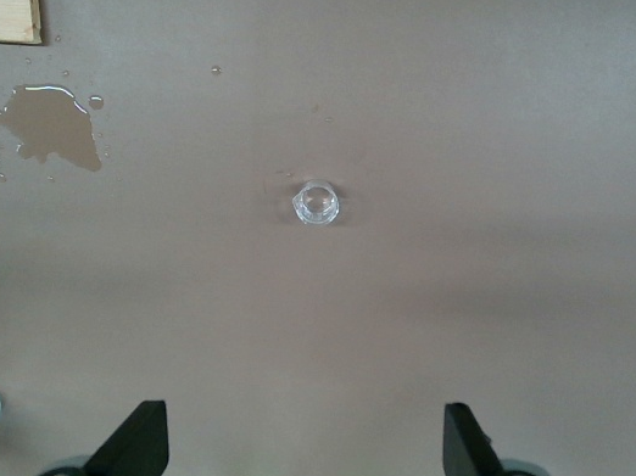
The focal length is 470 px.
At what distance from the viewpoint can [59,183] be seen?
593 millimetres

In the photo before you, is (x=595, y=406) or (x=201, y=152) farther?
(x=595, y=406)

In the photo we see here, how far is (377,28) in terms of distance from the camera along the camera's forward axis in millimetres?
538

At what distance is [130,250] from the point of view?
0.613 metres

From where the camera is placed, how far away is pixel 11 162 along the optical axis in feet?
1.928

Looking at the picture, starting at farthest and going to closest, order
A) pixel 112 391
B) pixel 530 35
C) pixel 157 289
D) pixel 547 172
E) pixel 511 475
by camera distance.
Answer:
pixel 112 391 → pixel 157 289 → pixel 547 172 → pixel 530 35 → pixel 511 475

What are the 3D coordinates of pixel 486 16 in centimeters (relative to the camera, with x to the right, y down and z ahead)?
(19.4, -25.5, 53.2)

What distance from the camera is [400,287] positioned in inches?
24.40

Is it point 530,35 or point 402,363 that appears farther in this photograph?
point 402,363

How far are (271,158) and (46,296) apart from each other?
0.350 m

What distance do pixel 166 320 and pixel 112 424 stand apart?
0.612 feet

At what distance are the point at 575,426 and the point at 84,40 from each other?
829mm

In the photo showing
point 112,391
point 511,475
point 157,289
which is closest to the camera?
point 511,475

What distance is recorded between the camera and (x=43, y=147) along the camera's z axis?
58.2cm

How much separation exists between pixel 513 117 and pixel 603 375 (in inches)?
15.51

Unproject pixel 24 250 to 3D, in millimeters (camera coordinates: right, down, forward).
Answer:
(-374, 16, 616)

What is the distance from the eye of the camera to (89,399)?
2.206 ft

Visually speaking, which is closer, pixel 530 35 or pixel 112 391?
pixel 530 35

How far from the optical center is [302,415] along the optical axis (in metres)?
0.674

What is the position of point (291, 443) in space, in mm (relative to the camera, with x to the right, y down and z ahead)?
(-38, 301, 687)

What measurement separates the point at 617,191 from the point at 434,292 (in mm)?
266

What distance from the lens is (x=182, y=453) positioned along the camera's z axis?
694 mm

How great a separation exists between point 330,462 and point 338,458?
0.042ft
